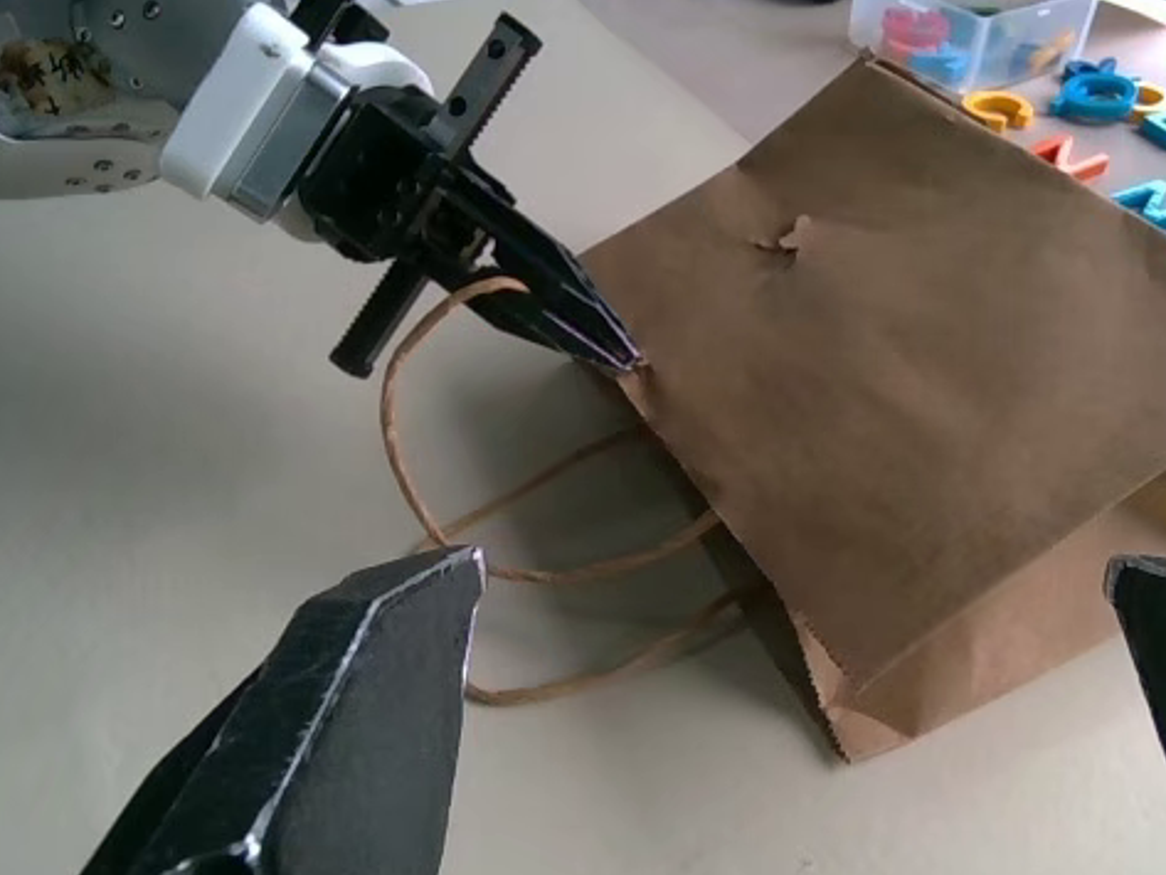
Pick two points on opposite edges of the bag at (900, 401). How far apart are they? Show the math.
Actual span: about 15.0 cm
Edge pixels: (721, 516), (1164, 234)
Apparent span = sqrt((1164 - 721)^2 + (516 - 234)^2) = 525 px
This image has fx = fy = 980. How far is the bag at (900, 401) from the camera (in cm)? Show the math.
Depth = focal length * actual span / apparent span = 980 * 15.0 / 525 = 28.0 cm
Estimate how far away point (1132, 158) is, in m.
0.559
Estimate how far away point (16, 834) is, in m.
0.239
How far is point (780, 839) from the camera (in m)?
0.242
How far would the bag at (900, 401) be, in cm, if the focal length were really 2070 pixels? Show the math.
Depth = focal length * actual span / apparent span = 2070 * 15.0 / 525 = 59.1 cm
